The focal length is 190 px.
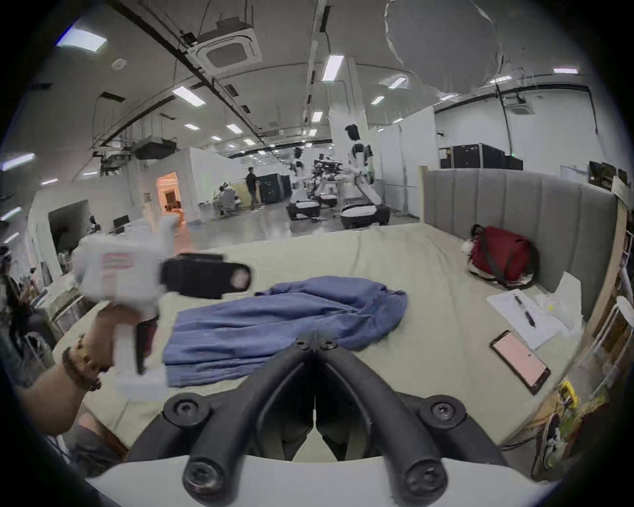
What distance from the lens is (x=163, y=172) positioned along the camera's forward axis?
532.7cm

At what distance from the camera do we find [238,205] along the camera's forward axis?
7.075 meters

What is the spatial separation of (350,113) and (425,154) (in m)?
4.005

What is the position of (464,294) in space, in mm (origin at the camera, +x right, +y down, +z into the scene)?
(407, 112, 405)

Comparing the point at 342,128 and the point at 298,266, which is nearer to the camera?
the point at 298,266

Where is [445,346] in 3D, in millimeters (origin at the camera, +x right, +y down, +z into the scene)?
(251, 182, 282)

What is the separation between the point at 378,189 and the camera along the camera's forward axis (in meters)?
4.019

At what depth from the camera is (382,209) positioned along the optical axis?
96.21 inches

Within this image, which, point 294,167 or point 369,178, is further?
point 294,167

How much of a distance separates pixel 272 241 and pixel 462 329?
3.341ft

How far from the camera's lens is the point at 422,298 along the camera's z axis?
0.433 meters

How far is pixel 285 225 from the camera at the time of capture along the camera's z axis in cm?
376.6

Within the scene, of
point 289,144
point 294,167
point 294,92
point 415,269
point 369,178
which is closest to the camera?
point 415,269

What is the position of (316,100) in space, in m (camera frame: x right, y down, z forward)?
(-0.016, -5.884, 5.624)

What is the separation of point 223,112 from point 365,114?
6.137 metres

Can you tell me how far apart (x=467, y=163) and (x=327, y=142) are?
619.8 cm

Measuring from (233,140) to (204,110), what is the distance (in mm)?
1987

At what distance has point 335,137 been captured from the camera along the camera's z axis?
5221 mm

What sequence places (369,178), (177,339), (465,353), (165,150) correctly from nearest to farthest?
(465,353) < (177,339) < (369,178) < (165,150)

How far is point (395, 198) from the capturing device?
353.3 cm

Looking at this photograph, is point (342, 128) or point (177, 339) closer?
point (177, 339)

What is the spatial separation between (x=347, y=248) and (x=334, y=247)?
0.067 meters

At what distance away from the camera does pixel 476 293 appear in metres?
0.390
